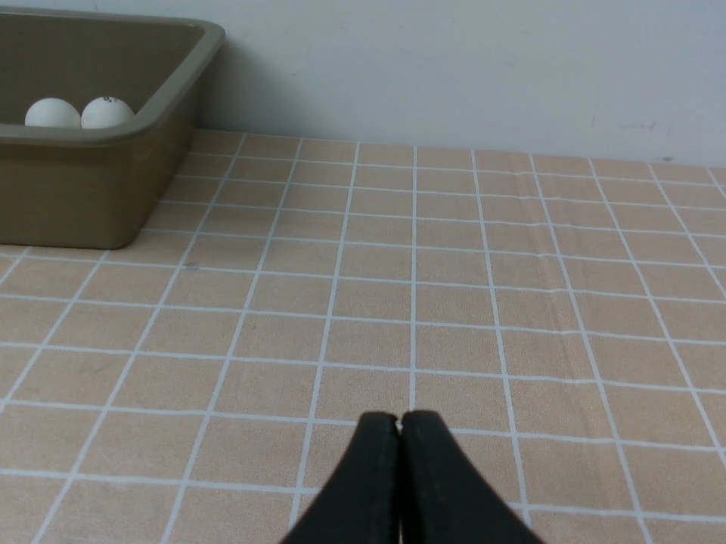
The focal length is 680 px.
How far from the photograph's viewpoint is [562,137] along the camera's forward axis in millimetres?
573

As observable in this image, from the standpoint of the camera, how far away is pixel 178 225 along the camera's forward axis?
1.529 ft

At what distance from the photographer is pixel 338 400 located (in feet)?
1.10

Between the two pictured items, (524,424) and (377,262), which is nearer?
(524,424)

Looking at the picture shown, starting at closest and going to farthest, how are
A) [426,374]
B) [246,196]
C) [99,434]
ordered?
1. [99,434]
2. [426,374]
3. [246,196]

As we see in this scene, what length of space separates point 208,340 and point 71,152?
0.410ft

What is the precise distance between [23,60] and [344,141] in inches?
10.22

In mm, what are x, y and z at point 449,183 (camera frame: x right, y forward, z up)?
(67, 532, 69)

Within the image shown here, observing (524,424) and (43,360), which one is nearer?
(524,424)

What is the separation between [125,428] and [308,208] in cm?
22.1

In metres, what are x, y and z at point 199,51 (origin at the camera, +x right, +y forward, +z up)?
(-0.114, 0.486, 0.154)

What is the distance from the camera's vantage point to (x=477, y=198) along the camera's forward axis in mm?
512

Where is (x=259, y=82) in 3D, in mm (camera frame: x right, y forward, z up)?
(-86, 576, 157)

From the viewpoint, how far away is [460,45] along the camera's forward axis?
539 mm

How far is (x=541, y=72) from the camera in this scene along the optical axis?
0.54 metres

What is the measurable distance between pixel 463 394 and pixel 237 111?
0.36m

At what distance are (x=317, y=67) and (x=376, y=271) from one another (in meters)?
0.22

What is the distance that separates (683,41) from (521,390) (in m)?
0.33

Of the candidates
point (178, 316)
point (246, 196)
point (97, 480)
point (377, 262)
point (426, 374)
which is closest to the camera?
point (97, 480)

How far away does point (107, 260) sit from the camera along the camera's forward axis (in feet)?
1.41

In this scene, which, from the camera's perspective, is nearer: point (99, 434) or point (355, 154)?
point (99, 434)

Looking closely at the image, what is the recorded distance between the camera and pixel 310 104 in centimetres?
58.2

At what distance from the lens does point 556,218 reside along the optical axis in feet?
1.60
